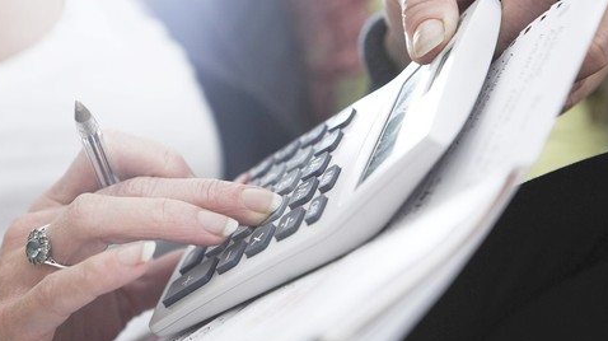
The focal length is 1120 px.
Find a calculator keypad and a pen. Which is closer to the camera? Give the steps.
Calculator keypad: pixel (290, 215), depth: about 37.9 cm
Pen: pixel (94, 145), depth: about 44.1 cm
Comparison: 37.9 < 44.1
Answer: calculator keypad
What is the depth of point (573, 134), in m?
0.553
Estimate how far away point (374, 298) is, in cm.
28.9
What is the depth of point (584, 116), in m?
0.562
